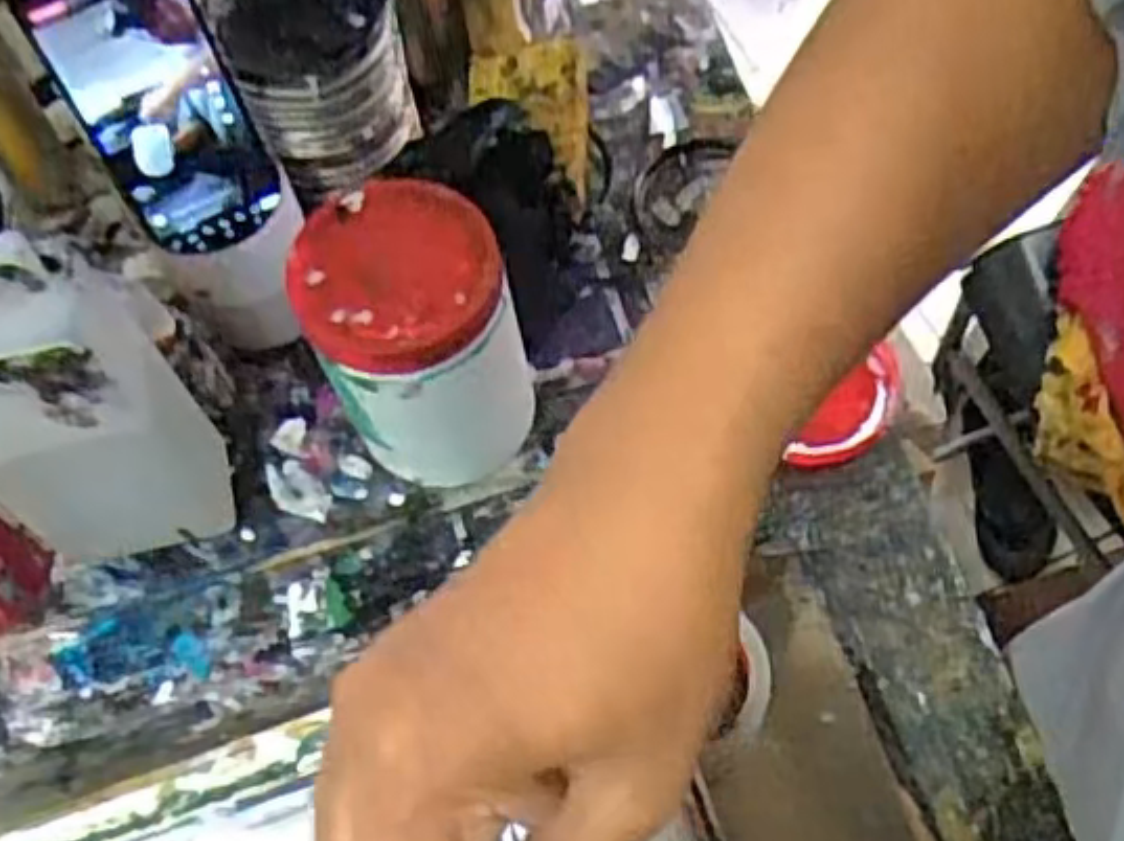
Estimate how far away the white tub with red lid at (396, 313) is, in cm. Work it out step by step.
Endpoints: (352, 193), (496, 476)
Actual size: about 16.9 cm
Apparent size = sqrt((496 - 352)^2 + (476 - 193)^2) = 318 px
Focal length: about 1190 px
Depth = focal length * actual size / apparent size = 1190 * 16.9 / 318 = 63.2 cm
